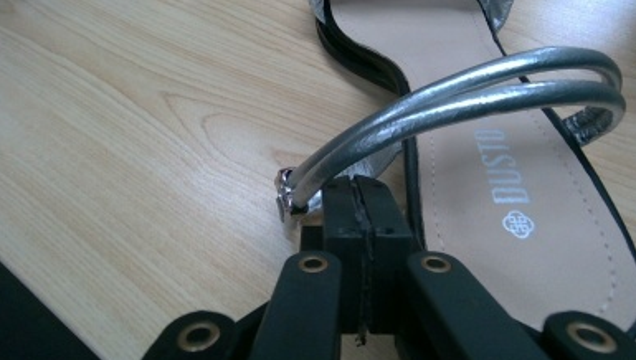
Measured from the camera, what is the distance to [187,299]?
0.435 feet

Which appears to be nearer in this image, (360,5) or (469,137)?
(469,137)

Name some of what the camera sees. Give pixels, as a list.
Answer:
- silver ankle strap [468,90]

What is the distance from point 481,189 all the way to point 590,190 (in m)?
0.041

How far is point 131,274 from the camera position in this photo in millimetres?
139

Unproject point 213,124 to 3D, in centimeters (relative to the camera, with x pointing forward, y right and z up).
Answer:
(17.5, -5.0, 2.7)

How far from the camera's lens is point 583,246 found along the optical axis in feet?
0.295

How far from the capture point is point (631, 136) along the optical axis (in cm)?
15.8

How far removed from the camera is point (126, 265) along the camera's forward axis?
14.1 cm

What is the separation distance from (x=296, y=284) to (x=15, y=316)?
13.1cm

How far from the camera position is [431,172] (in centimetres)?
10.4

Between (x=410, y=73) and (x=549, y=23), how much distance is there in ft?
0.355

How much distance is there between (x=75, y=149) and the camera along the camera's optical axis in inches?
6.76

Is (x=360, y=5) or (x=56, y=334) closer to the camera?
(x=56, y=334)

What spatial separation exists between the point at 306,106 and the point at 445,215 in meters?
0.102

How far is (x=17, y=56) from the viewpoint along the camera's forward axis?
0.209 metres

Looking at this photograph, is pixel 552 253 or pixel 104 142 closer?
pixel 552 253

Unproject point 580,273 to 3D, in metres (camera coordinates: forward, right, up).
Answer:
(0.082, 0.061, -0.022)
